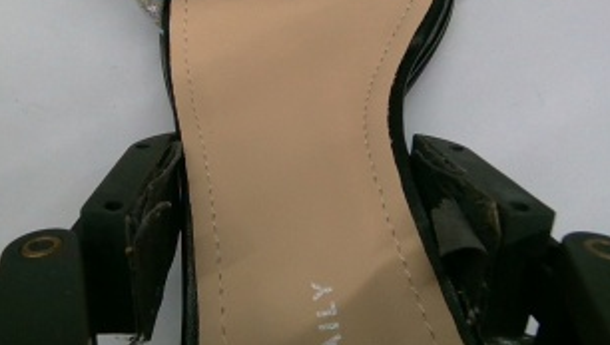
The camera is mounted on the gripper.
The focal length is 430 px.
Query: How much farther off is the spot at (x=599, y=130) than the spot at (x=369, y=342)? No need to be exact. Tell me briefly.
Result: Looks like 55 mm.
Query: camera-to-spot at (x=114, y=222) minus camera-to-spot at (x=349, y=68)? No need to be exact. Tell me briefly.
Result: Something like -45 mm.
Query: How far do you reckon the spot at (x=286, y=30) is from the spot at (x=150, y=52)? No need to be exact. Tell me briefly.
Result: ~46 mm
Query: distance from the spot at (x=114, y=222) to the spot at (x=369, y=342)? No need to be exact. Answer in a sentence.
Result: It comes to 45 mm.
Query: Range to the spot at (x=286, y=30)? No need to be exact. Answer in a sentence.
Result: I'd estimate 111 mm.
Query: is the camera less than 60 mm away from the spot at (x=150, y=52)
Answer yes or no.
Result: No
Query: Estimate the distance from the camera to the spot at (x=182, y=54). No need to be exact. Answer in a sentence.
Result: I'd estimate 109 mm.
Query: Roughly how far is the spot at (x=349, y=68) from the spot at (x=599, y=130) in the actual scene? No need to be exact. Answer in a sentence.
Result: That's roughly 75 mm.
